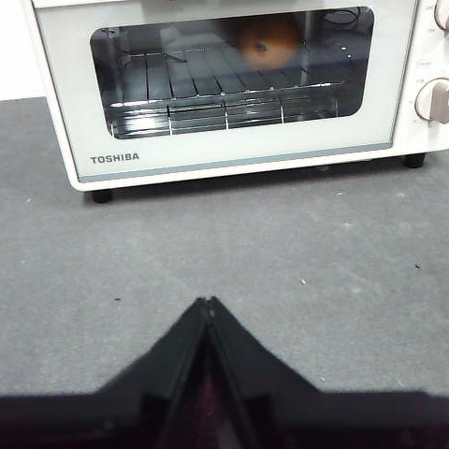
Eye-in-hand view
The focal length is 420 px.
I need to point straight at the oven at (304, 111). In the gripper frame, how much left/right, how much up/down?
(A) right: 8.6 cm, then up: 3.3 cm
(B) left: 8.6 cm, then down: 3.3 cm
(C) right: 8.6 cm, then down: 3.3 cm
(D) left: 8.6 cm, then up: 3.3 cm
(A) right: 8.6 cm, then up: 3.3 cm
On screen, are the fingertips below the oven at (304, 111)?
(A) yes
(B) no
(A) yes
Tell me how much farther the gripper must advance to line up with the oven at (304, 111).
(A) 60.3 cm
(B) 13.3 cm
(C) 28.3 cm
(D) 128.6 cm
(C) 28.3 cm
